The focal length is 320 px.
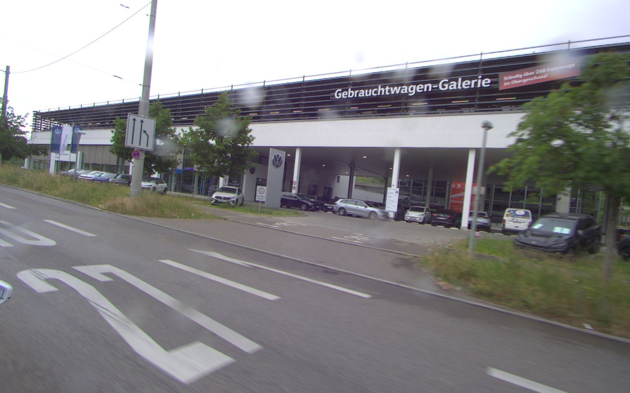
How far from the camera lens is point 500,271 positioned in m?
7.63

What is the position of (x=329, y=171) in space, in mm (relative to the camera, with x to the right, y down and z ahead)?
(2356, -5695, 57195)

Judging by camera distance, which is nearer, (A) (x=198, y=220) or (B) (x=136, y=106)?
(A) (x=198, y=220)

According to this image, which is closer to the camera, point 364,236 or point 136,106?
point 364,236

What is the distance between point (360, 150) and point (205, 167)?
47.1ft

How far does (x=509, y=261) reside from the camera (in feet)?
26.3

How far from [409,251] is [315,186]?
45647mm

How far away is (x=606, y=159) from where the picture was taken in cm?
583

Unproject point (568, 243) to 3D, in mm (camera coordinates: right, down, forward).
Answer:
(9121, 1347, 11737)

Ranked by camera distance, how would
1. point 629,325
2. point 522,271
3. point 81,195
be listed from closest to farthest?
1. point 629,325
2. point 522,271
3. point 81,195

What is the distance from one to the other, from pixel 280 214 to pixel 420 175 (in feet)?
106

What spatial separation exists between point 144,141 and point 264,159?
1351 inches

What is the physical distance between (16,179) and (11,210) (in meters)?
15.9

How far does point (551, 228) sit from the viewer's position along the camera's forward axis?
13835 millimetres

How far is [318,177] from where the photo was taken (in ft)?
184

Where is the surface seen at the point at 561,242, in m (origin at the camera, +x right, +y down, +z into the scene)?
(8.93, 1.32, 11.78)

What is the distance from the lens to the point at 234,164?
27.0 metres

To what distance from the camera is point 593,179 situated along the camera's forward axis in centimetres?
613

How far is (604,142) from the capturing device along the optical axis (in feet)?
19.0

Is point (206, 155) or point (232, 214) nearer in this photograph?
point (232, 214)

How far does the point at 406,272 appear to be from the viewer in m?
8.60

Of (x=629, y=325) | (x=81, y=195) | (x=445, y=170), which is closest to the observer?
(x=629, y=325)

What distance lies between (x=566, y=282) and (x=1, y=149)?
4139 centimetres
